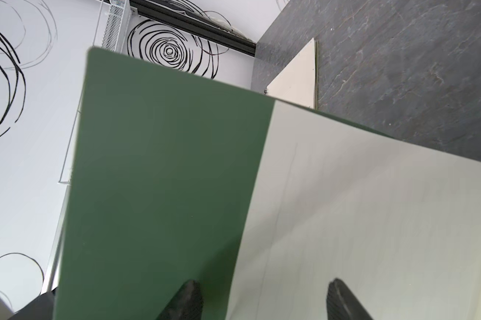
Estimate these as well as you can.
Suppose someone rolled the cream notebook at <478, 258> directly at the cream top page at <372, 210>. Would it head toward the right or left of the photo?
Left

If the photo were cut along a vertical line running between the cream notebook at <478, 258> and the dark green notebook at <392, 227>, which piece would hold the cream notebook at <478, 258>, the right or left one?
Right

